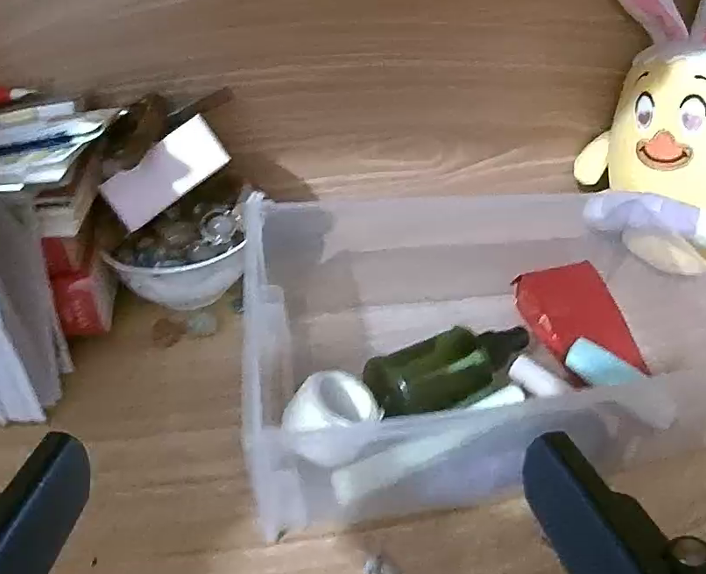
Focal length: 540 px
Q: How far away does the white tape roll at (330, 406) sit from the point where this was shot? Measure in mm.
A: 237 millimeters
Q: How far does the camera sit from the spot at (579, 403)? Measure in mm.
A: 188 millimeters
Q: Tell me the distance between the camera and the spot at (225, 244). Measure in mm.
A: 303 millimeters
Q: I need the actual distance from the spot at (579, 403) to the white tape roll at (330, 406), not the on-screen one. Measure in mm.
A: 108 millimeters
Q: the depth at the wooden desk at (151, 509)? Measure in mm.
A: 224 millimeters
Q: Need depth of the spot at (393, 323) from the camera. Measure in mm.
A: 334 millimeters
